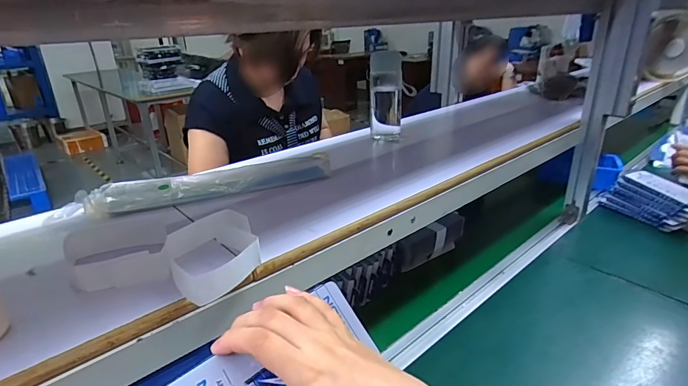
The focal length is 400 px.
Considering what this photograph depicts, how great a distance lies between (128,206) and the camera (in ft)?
1.657

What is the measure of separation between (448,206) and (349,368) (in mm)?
386

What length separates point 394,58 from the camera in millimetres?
742

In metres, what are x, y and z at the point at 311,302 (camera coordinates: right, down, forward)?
(-0.026, 0.087, 0.317)

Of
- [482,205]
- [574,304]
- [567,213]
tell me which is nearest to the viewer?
[574,304]

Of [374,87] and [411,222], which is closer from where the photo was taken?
[411,222]

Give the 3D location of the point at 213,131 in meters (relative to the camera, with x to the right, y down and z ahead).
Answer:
(-0.316, -0.148, 0.966)

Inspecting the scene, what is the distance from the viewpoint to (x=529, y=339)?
0.591m

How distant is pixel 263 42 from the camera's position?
0.891 m

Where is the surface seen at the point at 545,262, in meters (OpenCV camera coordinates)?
(0.367, 0.127, 0.743)

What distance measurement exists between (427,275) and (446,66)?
0.568 m

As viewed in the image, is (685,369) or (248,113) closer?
(685,369)

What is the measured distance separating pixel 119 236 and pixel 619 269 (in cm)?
81.2

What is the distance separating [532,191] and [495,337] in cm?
56.1

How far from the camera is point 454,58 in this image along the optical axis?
41.07 inches

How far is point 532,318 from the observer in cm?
62.5

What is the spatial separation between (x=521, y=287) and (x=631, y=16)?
0.560 metres

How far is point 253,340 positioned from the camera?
269mm

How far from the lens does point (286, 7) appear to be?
1.068 feet

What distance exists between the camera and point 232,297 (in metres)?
0.393

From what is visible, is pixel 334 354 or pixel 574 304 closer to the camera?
pixel 334 354

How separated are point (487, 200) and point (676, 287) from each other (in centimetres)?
48.9

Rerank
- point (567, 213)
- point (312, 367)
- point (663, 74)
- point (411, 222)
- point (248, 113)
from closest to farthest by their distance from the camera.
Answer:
point (312, 367) → point (411, 222) → point (567, 213) → point (248, 113) → point (663, 74)
